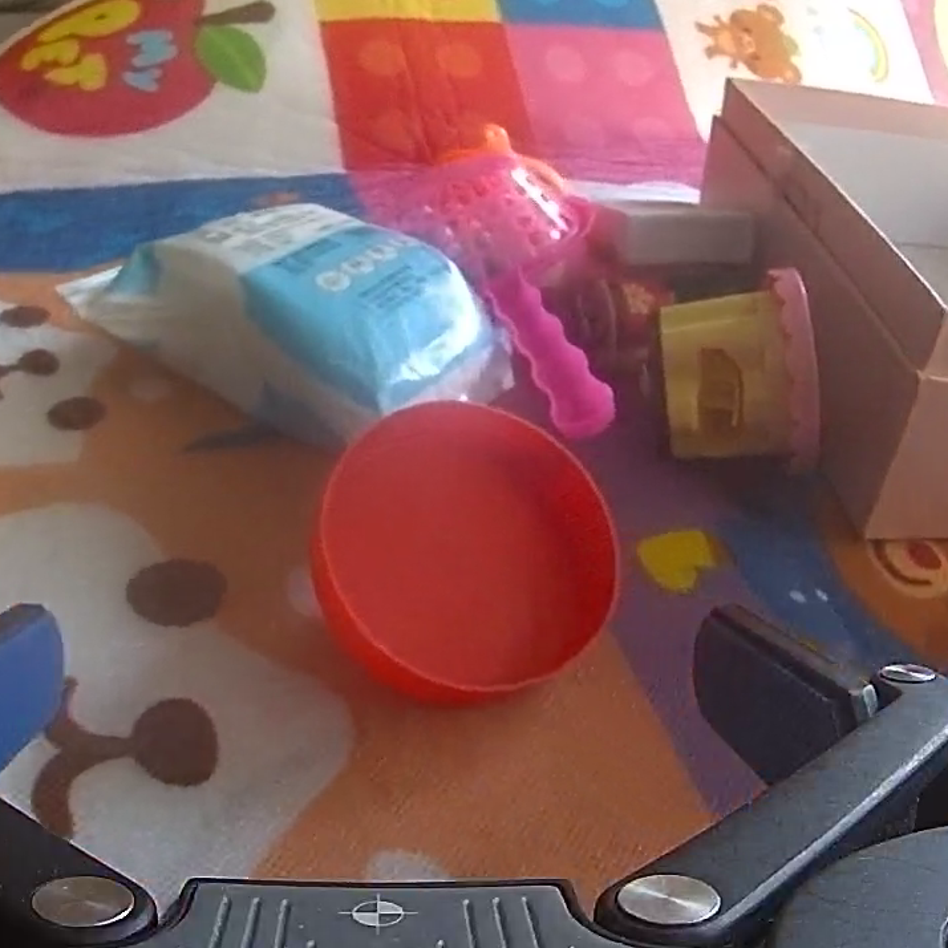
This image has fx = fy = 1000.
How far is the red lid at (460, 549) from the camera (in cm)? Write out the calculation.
Actual size ≈ 6.3 cm
Endpoints: (405, 409), (516, 688)
Size in the image = √((516 − 405)² + (688 − 409)²) = 300 px
Depth = focal length × actual size / size in the image = 1000 × 6.3 / 300 = 21.0 cm
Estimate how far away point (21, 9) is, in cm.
112.4
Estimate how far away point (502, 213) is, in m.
0.314
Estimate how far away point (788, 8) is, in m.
0.551
